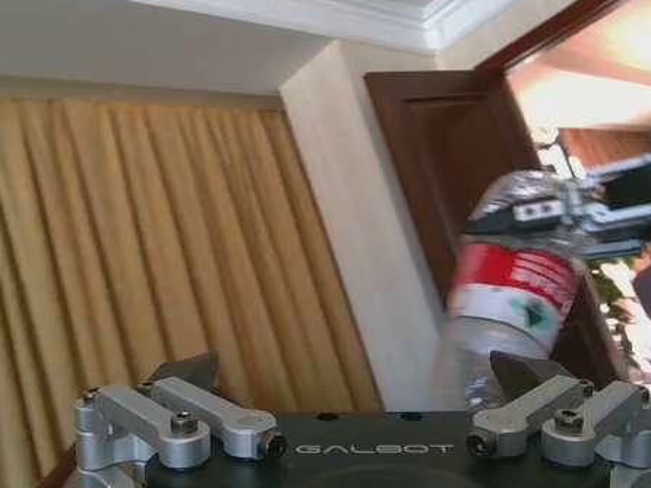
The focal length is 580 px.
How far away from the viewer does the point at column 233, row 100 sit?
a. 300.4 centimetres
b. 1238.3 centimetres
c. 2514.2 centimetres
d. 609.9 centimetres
a.
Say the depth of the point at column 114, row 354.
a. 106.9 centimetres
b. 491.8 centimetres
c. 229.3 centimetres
c.
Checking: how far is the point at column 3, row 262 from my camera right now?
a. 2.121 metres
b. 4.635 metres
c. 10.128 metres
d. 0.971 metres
a.
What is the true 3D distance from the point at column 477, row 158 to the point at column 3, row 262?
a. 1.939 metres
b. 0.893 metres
a.
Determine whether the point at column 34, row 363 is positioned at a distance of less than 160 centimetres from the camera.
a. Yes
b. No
b.
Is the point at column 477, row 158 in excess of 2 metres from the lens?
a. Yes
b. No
a.
